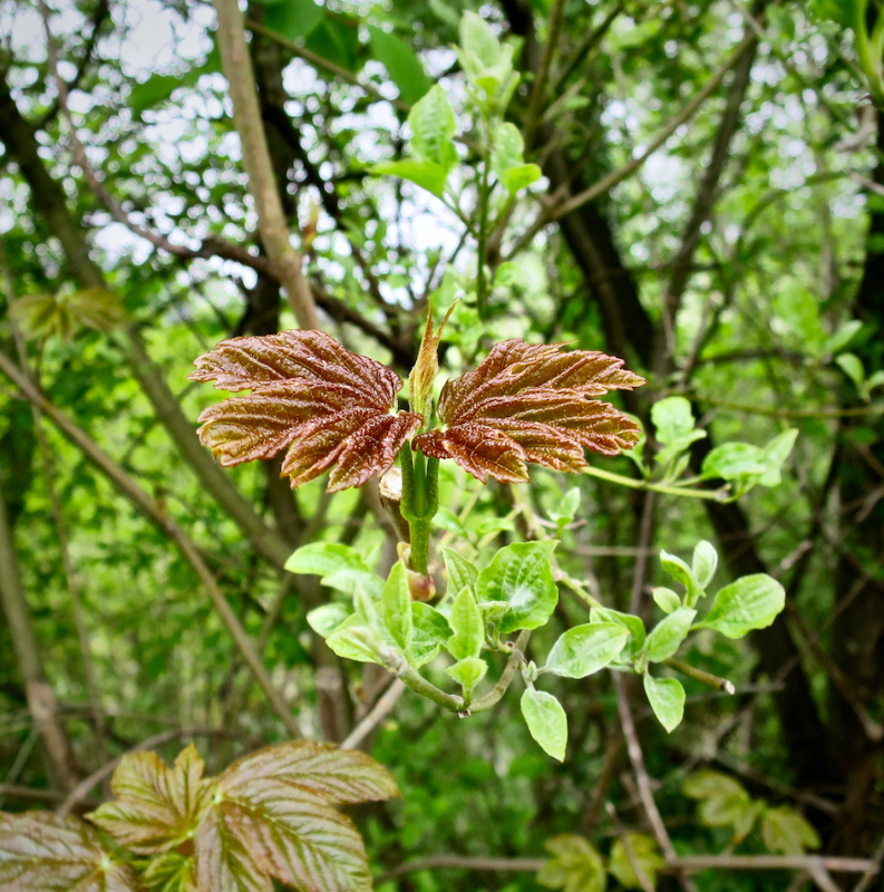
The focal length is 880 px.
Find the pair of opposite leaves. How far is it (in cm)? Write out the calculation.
Pixel: (370, 425)
Endpoints: (203, 411), (638, 428)
Apparent span = √((638 − 203)² + (428 − 411)²) = 435 px
True span ≈ 9.2 cm
Distance = focal length × true span / apparent span = 880 × 9.2 / 435 = 18.6 cm
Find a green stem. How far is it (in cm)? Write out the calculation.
Pixel: (483, 228)
Endpoints: (481, 319), (485, 127)
Apparent span = √((485 − 481)² + (319 − 127)²) = 192 px
True span ≈ 6.2 cm
Distance = focal length × true span / apparent span = 880 × 6.2 / 192 = 28.4 cm
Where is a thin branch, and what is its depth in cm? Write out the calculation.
Pixel: (635, 163)
Endpoints: (508, 259), (756, 38)
Apparent span = √((756 − 508)² + (259 − 38)²) = 332 px
True span ≈ 16.9 cm
Distance = focal length × true span / apparent span = 880 × 16.9 / 332 = 44.8 cm
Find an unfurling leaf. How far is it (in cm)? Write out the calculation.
Pixel: (303, 408)
Endpoints: (192, 379), (410, 433)
Apparent span = √((410 − 192)² + (433 − 379)²) = 225 px
True span ≈ 4.7 cm
Distance = focal length × true span / apparent span = 880 × 4.7 / 225 = 18.4 cm
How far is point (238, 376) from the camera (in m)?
0.184
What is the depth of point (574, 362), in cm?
19.0
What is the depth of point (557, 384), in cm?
19.1
